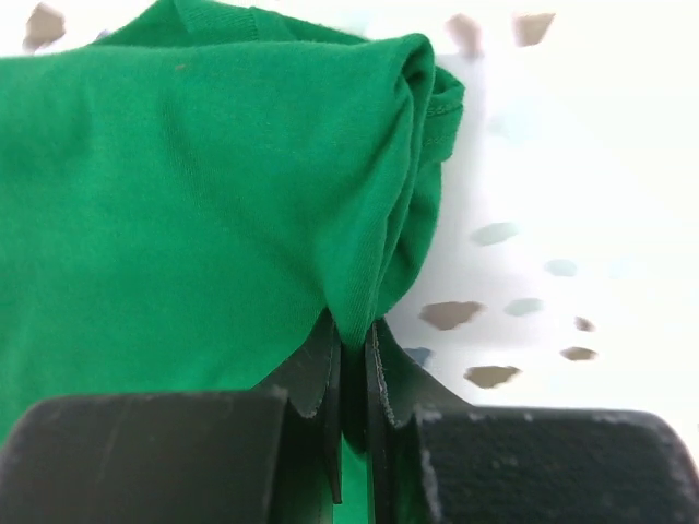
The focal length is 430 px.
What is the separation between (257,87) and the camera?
0.376ft

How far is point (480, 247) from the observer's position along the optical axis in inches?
5.54

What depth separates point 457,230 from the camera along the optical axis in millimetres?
140

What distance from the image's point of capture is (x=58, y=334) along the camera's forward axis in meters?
0.173

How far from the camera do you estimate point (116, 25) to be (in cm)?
13.3

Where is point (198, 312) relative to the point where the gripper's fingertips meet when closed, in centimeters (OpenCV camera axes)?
(-5.7, -0.2, 0.6)

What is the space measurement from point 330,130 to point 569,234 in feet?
0.263

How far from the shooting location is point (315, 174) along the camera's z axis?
4.61 inches

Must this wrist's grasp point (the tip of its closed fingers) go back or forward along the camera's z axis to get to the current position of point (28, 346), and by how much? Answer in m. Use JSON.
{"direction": "forward", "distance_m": 0.028}

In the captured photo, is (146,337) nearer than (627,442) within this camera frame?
No

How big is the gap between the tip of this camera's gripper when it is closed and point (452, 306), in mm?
35

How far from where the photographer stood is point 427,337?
16.0cm

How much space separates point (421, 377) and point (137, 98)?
10.8cm

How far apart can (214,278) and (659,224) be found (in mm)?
141

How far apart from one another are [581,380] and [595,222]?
0.060 metres

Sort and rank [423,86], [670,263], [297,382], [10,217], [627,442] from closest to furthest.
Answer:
[627,442] → [297,382] → [423,86] → [670,263] → [10,217]

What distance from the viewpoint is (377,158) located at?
0.111 m

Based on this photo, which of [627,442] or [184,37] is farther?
[184,37]

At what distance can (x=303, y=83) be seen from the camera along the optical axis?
113mm

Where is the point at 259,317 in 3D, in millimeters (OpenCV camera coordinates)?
(-35, 17, 151)

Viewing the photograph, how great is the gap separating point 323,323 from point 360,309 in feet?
0.042

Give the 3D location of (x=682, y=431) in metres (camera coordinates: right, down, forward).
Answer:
(0.118, 0.060, 0.155)

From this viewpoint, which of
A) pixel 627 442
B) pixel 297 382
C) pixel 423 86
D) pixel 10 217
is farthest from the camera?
pixel 10 217

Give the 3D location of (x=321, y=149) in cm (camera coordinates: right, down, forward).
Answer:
(-1.0, -3.2, 11.4)

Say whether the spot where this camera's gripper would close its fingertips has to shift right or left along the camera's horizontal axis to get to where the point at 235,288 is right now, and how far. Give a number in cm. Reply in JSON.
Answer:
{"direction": "left", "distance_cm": 4.1}

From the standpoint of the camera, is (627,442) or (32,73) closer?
(627,442)

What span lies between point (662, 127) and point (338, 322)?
10.4cm
